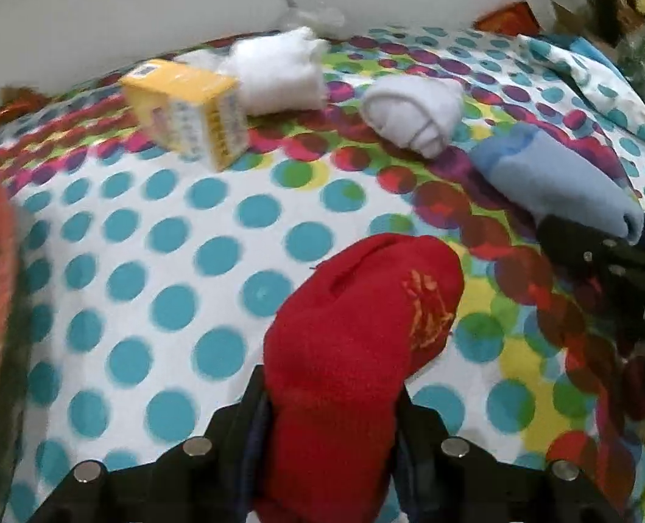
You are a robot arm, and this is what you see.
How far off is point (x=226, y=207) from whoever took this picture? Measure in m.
0.197 m, roughly.
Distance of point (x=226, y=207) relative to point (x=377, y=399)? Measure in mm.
Roughly 143 mm.
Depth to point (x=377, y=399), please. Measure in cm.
Maybe 8.7 cm.
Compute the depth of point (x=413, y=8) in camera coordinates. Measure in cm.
Looks like 32.1 cm.
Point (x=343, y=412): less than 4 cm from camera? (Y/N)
N
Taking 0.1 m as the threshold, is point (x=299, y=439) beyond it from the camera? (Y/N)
N
